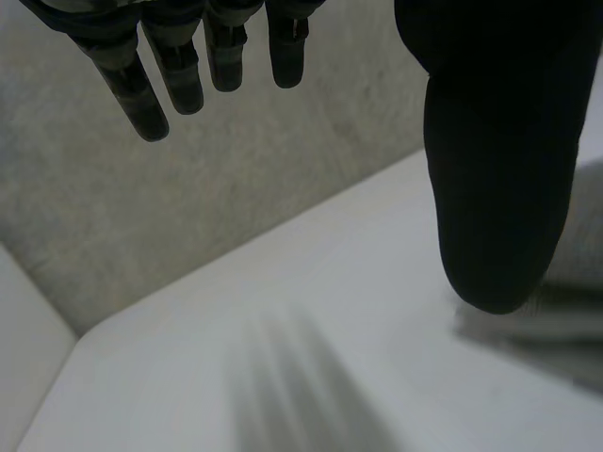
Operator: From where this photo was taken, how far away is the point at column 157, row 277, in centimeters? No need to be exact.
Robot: about 66 cm
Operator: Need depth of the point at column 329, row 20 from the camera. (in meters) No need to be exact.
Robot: about 0.65 m
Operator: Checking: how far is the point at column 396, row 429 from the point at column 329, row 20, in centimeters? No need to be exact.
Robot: about 64 cm
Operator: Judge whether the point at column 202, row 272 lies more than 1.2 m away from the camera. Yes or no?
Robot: no
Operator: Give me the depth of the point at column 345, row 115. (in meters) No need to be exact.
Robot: about 0.69 m
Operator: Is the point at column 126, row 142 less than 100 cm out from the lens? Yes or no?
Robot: yes
